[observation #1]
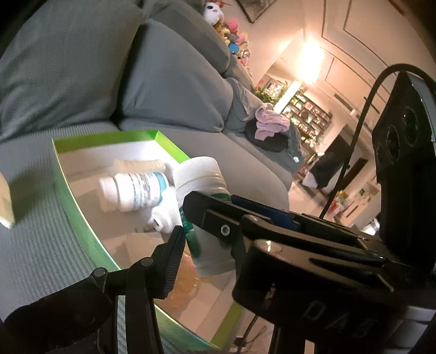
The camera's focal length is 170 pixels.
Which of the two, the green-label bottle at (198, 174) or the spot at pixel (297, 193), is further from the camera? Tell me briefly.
Probably the spot at pixel (297, 193).
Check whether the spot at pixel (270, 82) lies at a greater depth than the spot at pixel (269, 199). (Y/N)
Y
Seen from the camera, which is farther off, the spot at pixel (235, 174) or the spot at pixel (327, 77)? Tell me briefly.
Probably the spot at pixel (327, 77).
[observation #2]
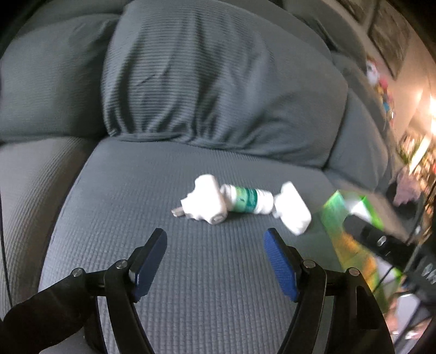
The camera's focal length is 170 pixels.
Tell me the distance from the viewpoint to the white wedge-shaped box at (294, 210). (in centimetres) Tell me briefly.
I'd say 23.7 centimetres.
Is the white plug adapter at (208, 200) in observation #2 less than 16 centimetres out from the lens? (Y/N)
N
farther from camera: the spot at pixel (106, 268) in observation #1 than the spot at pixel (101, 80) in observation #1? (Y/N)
N
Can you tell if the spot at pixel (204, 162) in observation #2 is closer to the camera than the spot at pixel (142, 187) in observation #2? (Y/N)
N
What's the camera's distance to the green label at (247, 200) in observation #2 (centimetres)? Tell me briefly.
About 23.6 centimetres from the camera.
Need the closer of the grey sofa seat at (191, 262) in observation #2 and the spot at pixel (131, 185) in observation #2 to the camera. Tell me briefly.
The grey sofa seat at (191, 262) in observation #2 sits closer.
